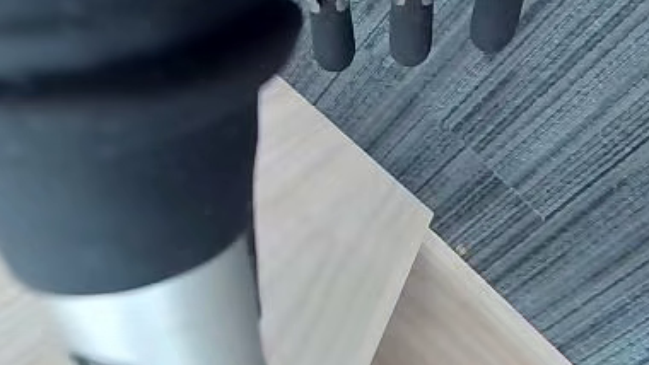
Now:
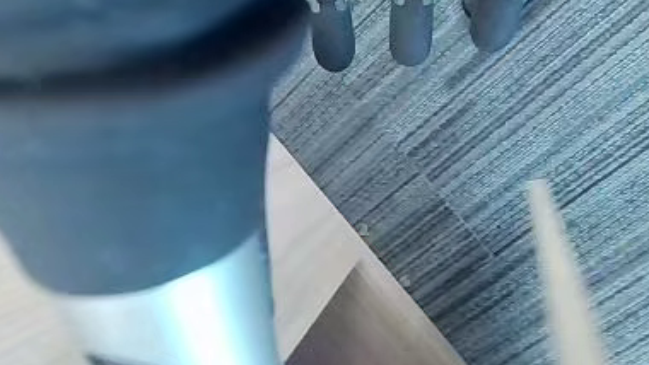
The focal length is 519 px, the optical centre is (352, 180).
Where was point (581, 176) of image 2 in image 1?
[630, 135]
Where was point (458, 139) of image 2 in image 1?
[502, 109]
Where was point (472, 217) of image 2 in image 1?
[521, 184]
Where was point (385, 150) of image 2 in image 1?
[430, 128]
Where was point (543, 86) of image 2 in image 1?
[585, 48]
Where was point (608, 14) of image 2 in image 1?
out of view
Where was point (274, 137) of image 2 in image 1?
[321, 125]
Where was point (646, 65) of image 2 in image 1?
out of view
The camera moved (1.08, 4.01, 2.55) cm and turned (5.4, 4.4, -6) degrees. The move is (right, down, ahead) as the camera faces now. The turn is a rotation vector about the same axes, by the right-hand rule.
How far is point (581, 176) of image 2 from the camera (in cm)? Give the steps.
Same point in image 1: (630, 135)
Lens distortion: small
With the camera's turn undone = (630, 135) rotated by (-5.4, -4.4, 6) degrees = (581, 211)
Disparity in y = 211 - 176 = 35 px
Pixels from centre = 211 - 180 = 31 px
Depth = (focal length * move down - pixels from centre * move ahead) / disparity = (519 * 4.01 - 31 * 2.55) / 35 = (2081.19 - 79.05) / 35 = 2002.14 / 35 = 57.2 cm
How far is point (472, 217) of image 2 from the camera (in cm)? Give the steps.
Same point in image 1: (521, 184)
Lens distortion: small
With the camera's turn undone = (521, 184) rotated by (-5.4, -4.4, 6) degrees = (475, 248)
Disparity in y = 248 - 217 = 31 px
Pixels from centre = 248 - 180 = 68 px
Depth = (focal length * move down - pixels from centre * move ahead) / disparity = (519 * 4.01 - 68 * 2.55) / 31 = (2081.19 - 173.4) / 31 = 1907.79 / 31 = 61.5 cm
